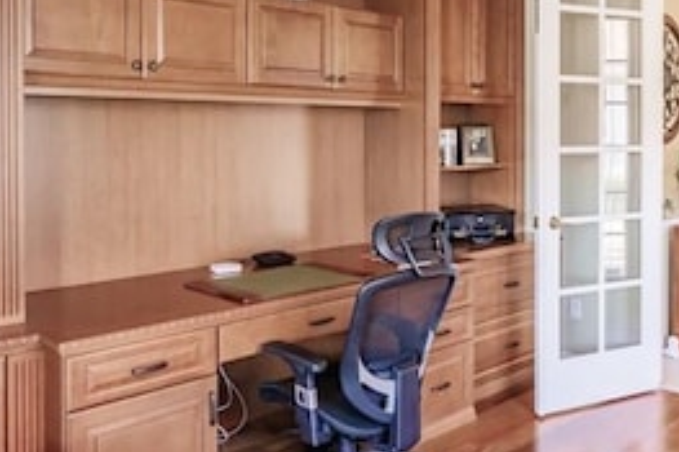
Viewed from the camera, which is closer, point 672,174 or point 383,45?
point 383,45

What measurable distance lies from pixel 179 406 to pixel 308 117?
5.05 ft

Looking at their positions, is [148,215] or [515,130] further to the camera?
[515,130]

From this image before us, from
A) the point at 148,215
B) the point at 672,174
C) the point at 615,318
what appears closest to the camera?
the point at 148,215

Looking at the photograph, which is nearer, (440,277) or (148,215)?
(440,277)

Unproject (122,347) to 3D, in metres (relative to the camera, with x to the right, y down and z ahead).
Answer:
(-0.63, 0.35, 2.28)

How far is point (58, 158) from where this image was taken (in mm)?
2763

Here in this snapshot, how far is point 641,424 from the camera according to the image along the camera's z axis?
3.27m

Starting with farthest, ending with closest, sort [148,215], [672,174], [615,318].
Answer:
[672,174] > [615,318] > [148,215]

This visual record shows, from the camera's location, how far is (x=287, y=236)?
3437mm

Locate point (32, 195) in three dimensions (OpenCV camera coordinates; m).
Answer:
(-1.09, -0.13, 2.72)

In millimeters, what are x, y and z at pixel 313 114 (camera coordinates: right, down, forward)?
(-105, -557, 3449)

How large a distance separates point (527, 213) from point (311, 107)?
1404 mm

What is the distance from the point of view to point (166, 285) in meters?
2.84

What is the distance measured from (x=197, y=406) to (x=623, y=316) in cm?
225

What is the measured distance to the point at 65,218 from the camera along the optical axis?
9.17 ft

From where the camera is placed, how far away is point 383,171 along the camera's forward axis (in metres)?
3.49

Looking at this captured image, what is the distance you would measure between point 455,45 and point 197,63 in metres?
1.50

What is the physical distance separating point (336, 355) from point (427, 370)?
1.70 ft

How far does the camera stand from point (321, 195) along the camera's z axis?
353 cm

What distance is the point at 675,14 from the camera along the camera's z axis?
4.83 metres

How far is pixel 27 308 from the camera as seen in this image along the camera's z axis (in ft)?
8.21

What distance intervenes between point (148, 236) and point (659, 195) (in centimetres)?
251
